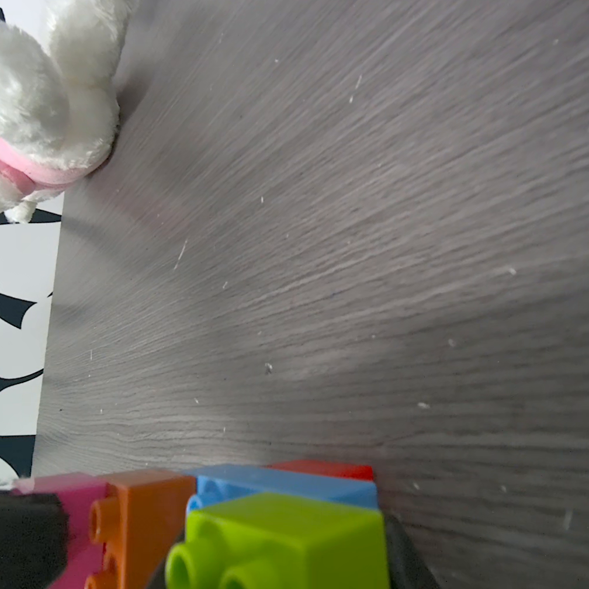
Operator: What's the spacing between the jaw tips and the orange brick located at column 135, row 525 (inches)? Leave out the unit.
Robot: 1.6
